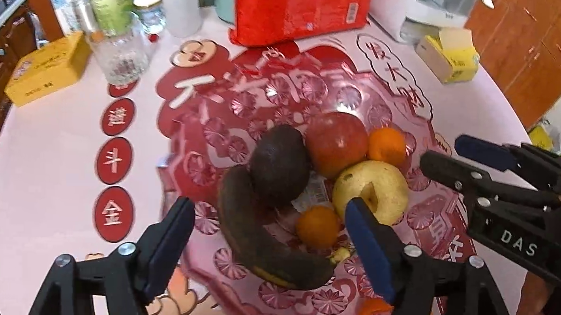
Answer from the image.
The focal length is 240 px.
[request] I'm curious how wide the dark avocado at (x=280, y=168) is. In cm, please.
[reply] 5.5
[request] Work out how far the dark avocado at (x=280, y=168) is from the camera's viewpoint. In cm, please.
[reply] 20.7
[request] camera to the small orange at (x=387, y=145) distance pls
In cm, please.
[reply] 21.7
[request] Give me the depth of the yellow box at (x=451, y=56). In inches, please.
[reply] 13.9
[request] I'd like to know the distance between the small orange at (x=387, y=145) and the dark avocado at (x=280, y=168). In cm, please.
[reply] 10.9
